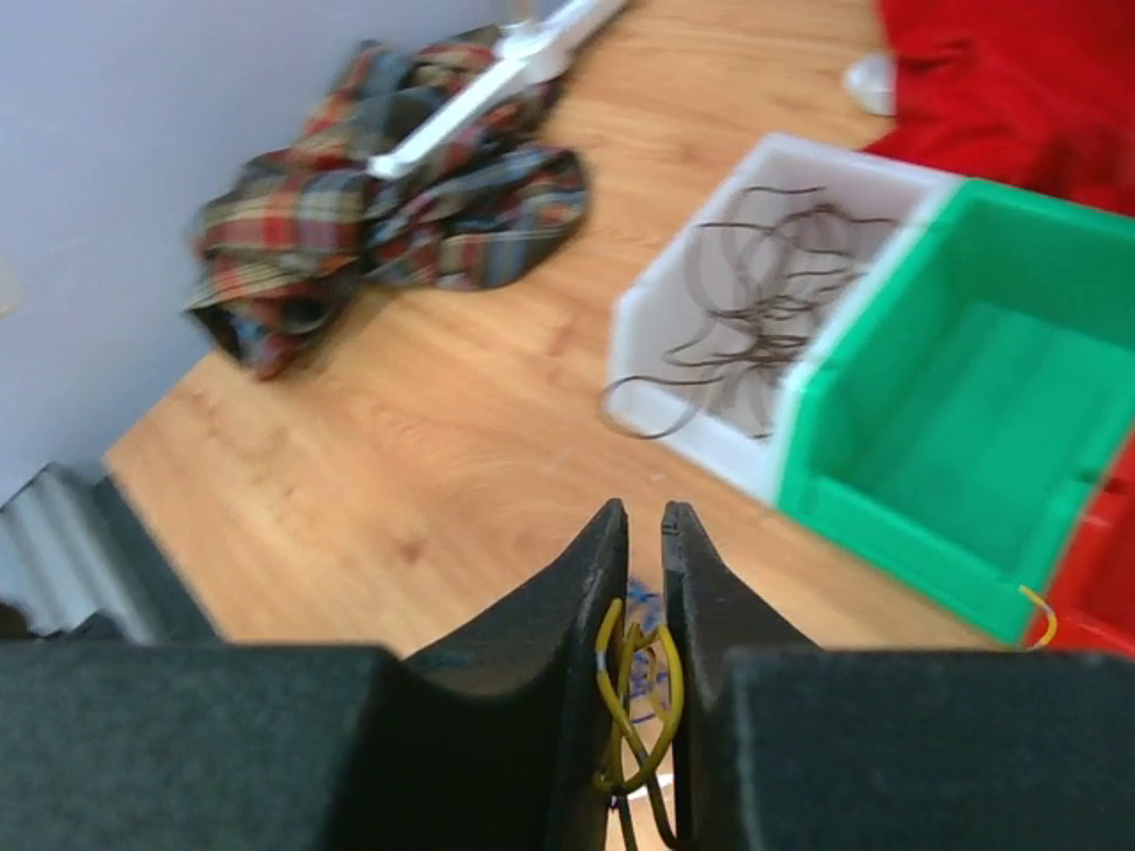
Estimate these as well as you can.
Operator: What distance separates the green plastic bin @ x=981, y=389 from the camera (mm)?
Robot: 393 mm
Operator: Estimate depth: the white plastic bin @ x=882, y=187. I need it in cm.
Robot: 40.0 cm
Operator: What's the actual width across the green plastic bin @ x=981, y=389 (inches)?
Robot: 4.7 in
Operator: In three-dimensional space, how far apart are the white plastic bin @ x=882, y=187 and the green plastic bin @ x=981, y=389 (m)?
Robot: 0.118 m
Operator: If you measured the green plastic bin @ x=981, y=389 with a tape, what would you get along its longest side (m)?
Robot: 0.183 m
